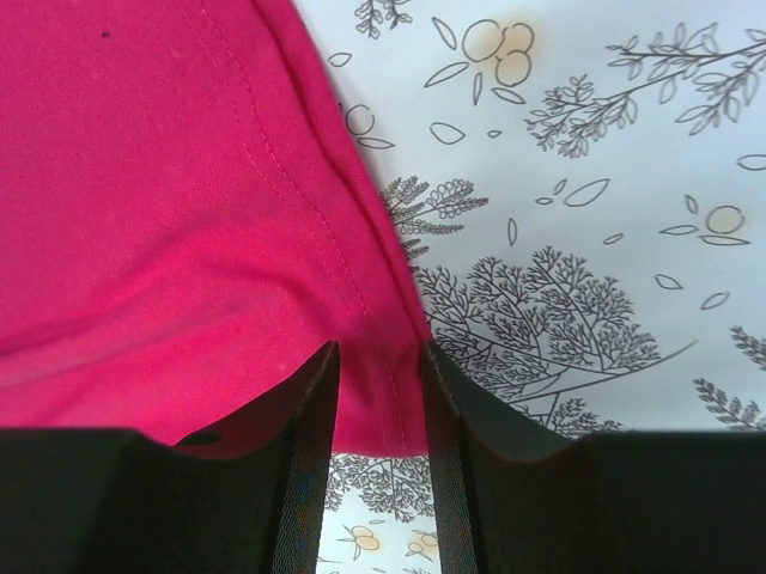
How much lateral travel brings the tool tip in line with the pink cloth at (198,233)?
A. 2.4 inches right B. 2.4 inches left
B
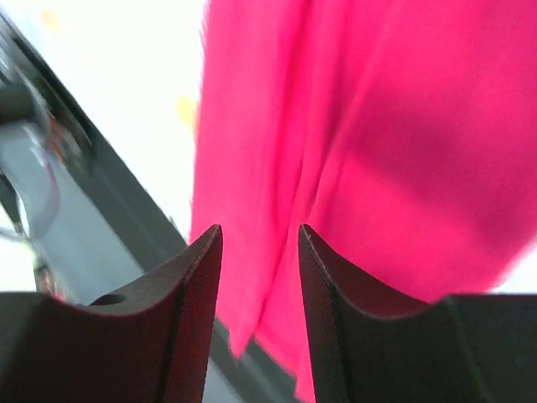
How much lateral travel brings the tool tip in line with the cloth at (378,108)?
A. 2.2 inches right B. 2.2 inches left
A
